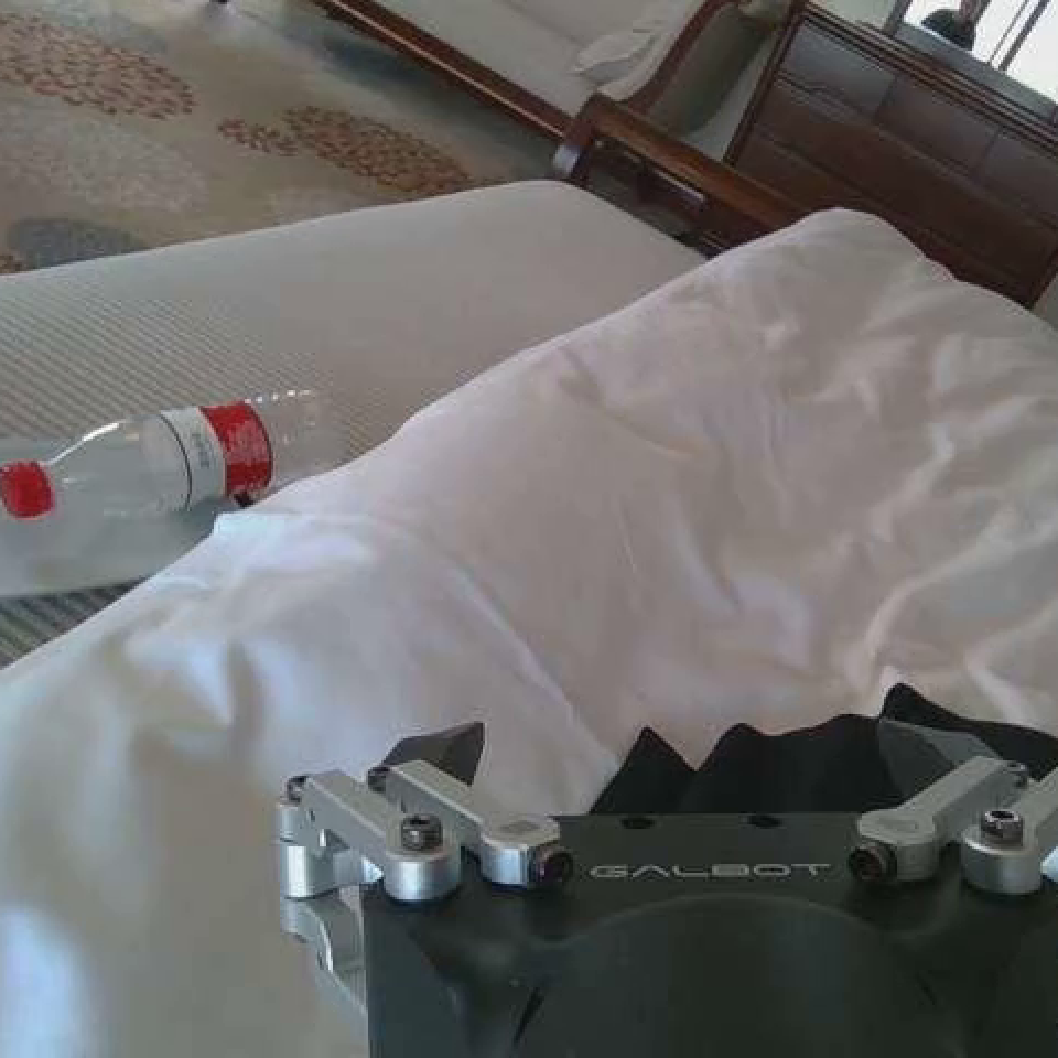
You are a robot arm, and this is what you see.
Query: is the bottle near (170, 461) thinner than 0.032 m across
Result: no
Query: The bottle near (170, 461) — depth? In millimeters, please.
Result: approx. 539 mm
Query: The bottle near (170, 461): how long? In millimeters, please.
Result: approx. 217 mm
